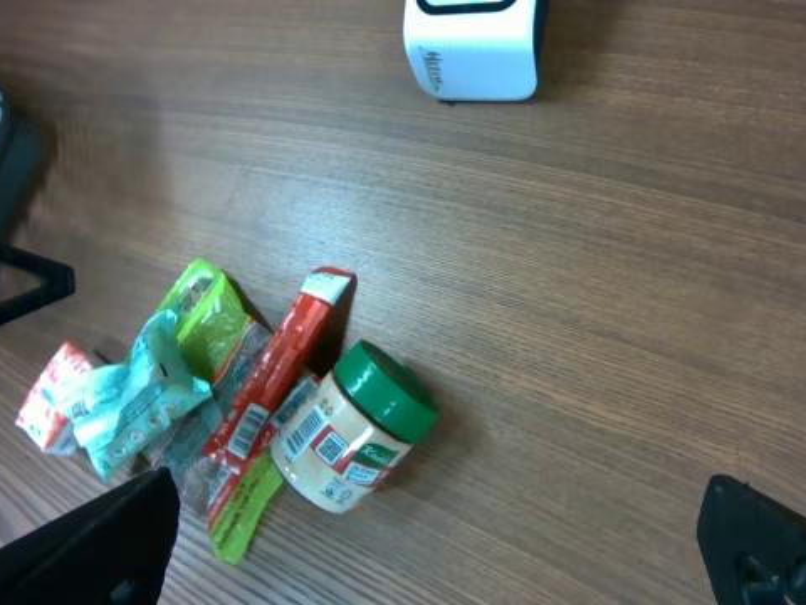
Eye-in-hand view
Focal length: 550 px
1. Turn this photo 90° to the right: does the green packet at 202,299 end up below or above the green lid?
above
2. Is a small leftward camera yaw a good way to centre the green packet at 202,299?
yes
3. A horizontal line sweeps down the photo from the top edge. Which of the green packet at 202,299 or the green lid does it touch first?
the green packet
